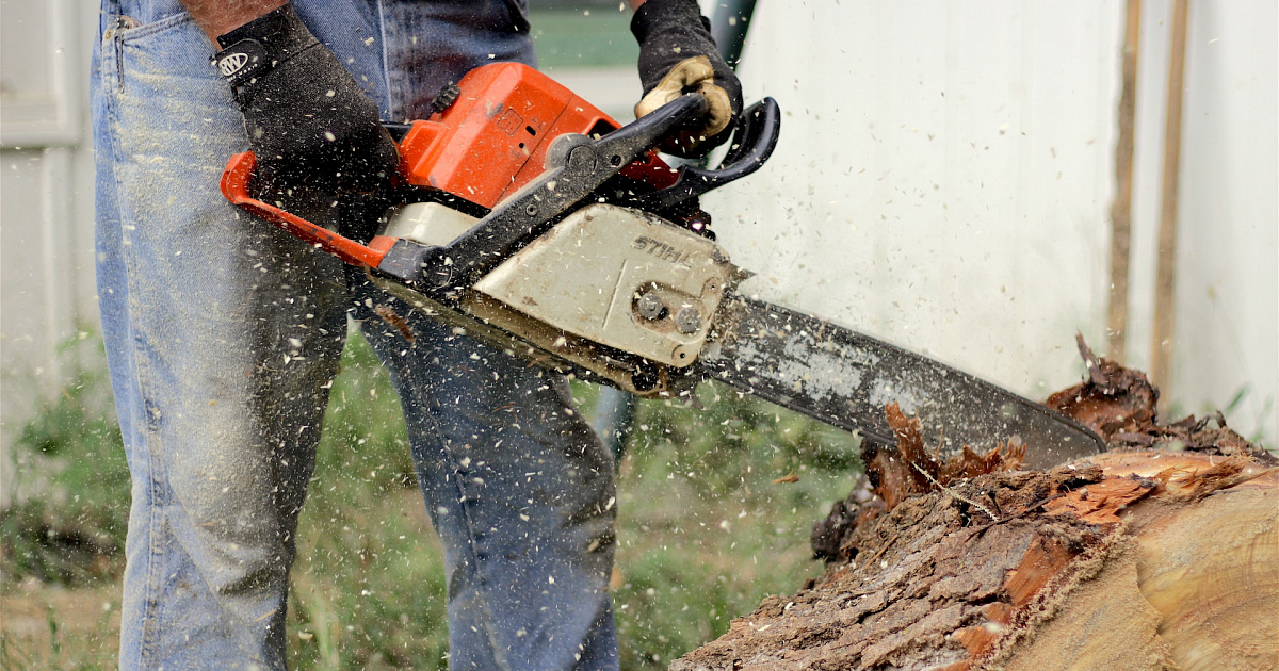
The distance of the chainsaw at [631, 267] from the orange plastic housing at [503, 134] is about 6.5 inches.
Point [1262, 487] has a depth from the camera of 28.9 inches.
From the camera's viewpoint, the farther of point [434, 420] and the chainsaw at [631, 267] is point [434, 420].
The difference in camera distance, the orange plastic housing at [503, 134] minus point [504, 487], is -6.9 inches.
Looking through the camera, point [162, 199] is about 35.3 inches away.
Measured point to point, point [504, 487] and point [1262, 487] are 27.3 inches apart.
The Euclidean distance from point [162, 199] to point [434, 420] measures 13.6 inches.
